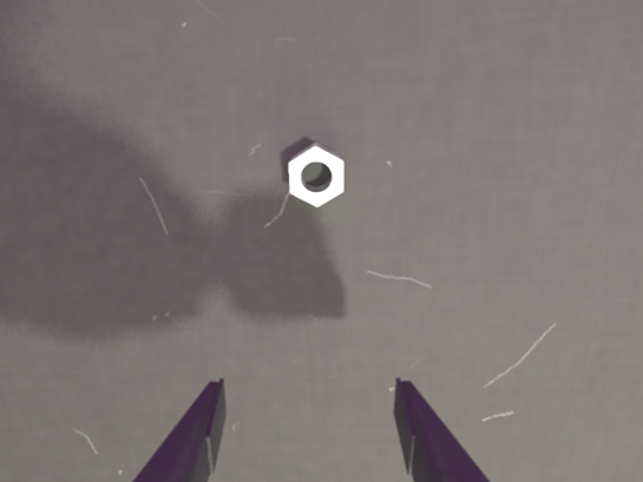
Relative to the camera, the nut at (316, 191) sits at a depth of 6.1 inches.
Measured from the camera, the spot at pixel (506, 243) is 6.6 inches away.
The spot at pixel (263, 348) appears at a camera distance of 7.2 inches.
Looking through the camera, the spot at pixel (258, 130) is about 6.1 inches away.
Taking depth into account, the spot at pixel (506, 243) and the nut at (316, 191) are 2.6 inches apart.
